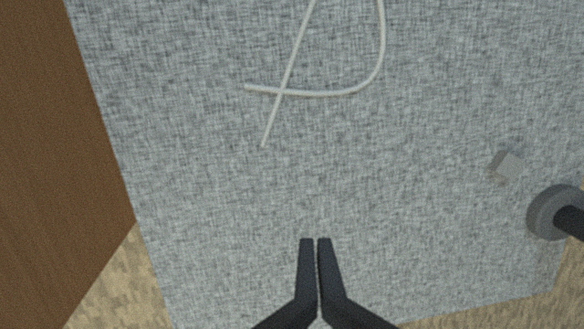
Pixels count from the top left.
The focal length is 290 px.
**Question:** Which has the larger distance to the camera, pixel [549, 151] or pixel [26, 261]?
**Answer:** Pixel [26, 261]

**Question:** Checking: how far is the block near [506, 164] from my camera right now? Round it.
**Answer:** 39 centimetres

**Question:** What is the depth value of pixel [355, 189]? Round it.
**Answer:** 38 centimetres

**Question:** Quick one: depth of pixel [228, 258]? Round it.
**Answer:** 39 centimetres

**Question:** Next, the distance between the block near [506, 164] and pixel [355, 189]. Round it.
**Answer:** 21 centimetres

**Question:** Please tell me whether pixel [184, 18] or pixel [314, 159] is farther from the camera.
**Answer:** Pixel [314, 159]

